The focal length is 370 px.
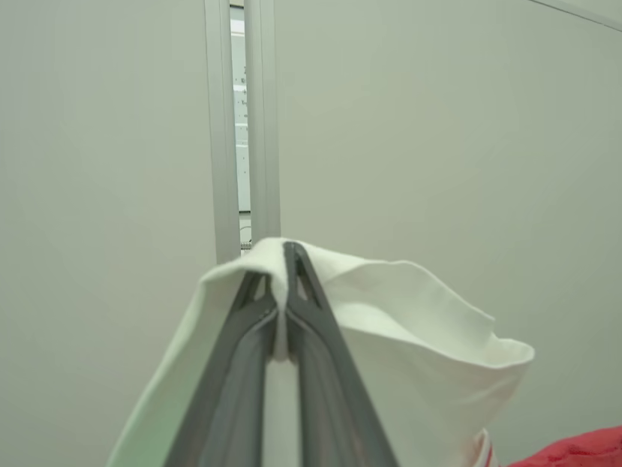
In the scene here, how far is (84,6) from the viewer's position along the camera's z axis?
374 mm

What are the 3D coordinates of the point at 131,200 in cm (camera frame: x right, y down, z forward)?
(-20.4, -3.8, 39.6)

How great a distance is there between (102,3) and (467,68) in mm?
528

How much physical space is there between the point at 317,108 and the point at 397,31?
17.9 centimetres

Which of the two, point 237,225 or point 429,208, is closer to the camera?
point 237,225

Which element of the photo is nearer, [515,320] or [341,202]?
[341,202]

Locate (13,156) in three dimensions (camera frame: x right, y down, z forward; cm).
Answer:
(-30.9, -8.1, 34.3)

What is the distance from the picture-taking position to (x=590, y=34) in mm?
737

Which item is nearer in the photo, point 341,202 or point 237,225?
point 237,225

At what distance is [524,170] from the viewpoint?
2.173ft

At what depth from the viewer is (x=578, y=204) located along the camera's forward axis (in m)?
0.72

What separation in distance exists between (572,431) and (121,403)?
2.672 ft

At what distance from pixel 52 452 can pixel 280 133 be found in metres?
0.46

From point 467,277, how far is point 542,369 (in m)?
0.25

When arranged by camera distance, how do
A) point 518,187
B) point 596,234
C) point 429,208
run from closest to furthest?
point 429,208 < point 518,187 < point 596,234

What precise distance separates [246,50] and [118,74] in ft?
0.53

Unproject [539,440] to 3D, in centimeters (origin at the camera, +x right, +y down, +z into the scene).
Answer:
(41.0, 37.4, 69.2)

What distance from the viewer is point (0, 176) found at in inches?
13.28

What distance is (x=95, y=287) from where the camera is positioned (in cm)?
37.7

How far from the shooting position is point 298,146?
1.598ft

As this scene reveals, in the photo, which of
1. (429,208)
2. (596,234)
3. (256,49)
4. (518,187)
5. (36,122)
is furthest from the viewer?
(596,234)

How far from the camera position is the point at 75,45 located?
1.214 feet

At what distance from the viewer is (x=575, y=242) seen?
72.4 cm
